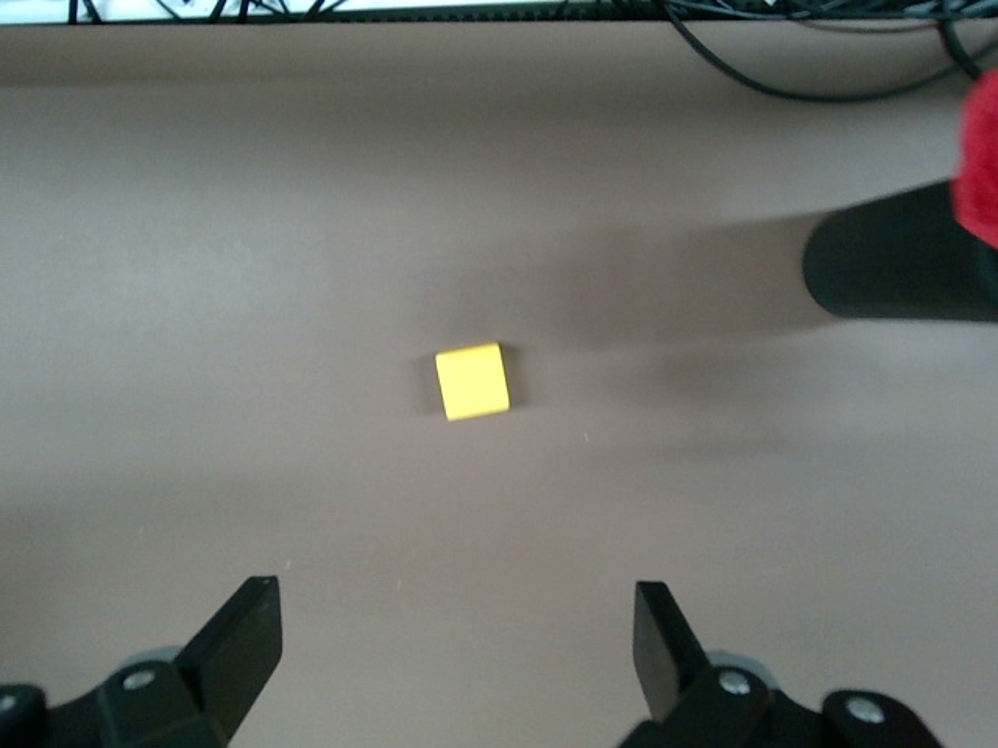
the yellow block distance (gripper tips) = 30.5 cm
